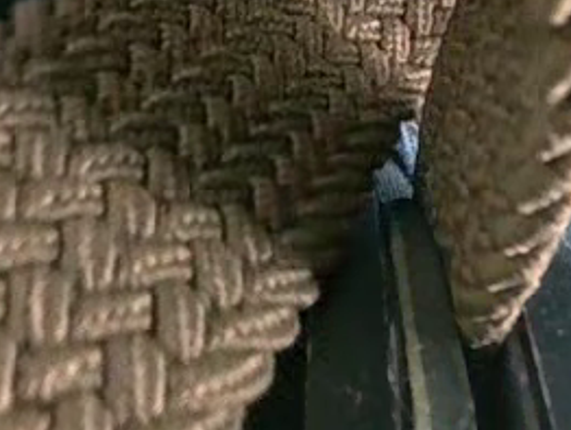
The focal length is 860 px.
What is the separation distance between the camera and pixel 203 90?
0.072 m

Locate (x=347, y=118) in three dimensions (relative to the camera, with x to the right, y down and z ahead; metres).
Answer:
(0.006, -0.009, 0.078)

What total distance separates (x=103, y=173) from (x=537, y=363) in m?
0.035

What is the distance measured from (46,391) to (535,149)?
35 mm

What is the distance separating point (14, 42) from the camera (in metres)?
0.068

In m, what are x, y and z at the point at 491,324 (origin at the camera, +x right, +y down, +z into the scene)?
(0.016, 0.008, 0.065)

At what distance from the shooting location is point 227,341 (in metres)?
0.061

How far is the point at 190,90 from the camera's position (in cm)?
7.1

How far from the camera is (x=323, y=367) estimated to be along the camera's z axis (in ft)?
0.204

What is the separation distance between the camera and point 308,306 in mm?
67

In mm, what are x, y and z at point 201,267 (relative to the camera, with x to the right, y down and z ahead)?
(-6, 4, 63)

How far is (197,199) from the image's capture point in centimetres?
6.7

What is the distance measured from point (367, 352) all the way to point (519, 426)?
1.2cm

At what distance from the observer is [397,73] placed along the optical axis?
8.3cm

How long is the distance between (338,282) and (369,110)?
0.060 feet

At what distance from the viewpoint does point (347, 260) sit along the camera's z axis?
7.3cm
